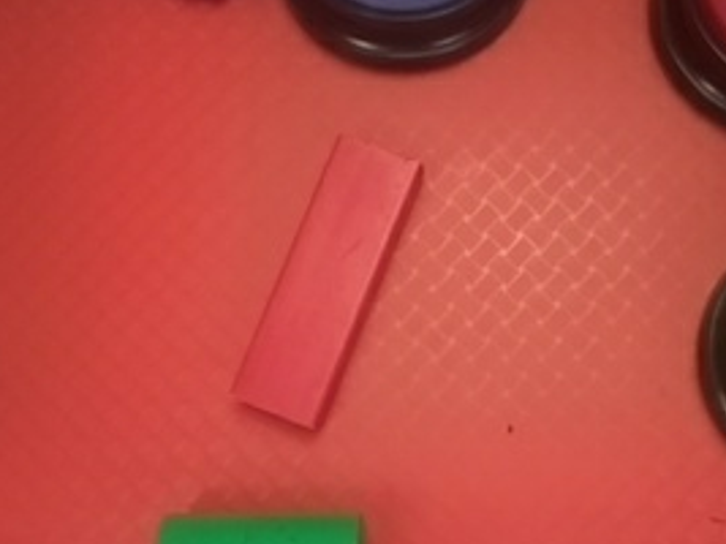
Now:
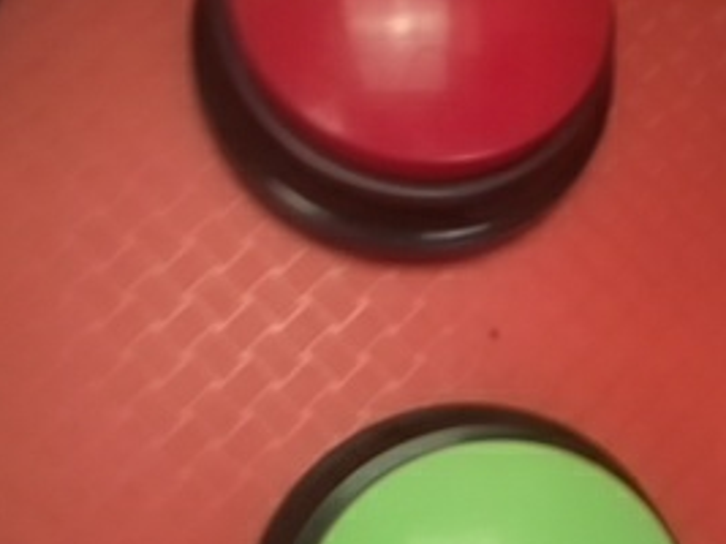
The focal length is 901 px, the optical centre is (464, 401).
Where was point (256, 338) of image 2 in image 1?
[699, 188]
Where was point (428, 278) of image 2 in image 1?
out of view
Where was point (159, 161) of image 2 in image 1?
[634, 85]
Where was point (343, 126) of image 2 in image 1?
out of view
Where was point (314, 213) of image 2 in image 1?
out of view
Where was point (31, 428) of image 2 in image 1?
[572, 242]
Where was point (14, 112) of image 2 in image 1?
[548, 58]
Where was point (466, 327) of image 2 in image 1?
out of view
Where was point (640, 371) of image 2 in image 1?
out of view
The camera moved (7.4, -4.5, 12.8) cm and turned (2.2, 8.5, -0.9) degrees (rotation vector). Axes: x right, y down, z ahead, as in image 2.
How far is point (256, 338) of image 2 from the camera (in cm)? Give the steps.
Same point in image 1: (699, 188)
Lens distortion: small
With the camera's turn undone = (699, 188) rotated by (-2.2, -8.5, 0.9) degrees = (562, 232)
Disparity in x = 562 - 256 = 306 px
Pixels from centre = 562 - 464 = 98 px
Depth = (focal length * move right - pixels from centre * move ahead) / disparity = (901 * 7.4 - 98 * 12.8) / 306 = (6667.4 - 1254.4) / 306 = 5413 / 306 = 17.7 cm
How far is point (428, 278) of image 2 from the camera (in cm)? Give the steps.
Same point in image 1: out of view, so can't triangulate
Depth by eye ~ 18.4 cm
